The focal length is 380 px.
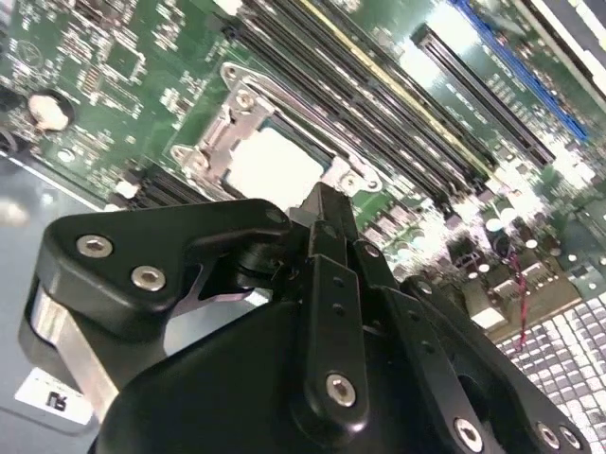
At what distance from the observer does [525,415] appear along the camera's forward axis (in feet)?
0.26

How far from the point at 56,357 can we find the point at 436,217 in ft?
0.65

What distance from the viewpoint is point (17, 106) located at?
203mm

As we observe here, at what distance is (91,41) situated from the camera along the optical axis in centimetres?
18.1

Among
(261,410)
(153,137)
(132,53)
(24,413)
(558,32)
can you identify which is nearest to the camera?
(261,410)

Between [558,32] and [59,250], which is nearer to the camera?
[59,250]

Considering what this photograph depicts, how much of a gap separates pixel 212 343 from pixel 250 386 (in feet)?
0.04

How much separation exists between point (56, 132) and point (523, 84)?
0.25 m

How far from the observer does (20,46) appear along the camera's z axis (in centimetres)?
18.6

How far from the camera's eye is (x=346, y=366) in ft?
0.22

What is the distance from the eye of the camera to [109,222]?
0.08 meters

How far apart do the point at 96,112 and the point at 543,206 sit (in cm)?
25.4

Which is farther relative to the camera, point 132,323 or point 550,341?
point 550,341

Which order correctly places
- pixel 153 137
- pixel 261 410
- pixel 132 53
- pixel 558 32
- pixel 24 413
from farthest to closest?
pixel 153 137 > pixel 132 53 > pixel 24 413 > pixel 558 32 > pixel 261 410

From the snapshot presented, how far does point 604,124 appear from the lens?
12.2 cm

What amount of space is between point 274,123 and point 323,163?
0.109ft

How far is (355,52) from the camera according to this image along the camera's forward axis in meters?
0.17

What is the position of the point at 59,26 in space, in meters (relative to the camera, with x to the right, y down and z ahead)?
(-0.117, -0.096, 0.178)

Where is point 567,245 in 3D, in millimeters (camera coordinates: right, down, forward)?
(153, 12, 213)

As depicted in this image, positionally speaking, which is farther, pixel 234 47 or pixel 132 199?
pixel 132 199

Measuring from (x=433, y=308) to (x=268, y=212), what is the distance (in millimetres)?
56

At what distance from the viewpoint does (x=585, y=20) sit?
0.317ft

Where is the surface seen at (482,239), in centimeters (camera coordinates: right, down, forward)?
(11.0, 0.9, 22.6)
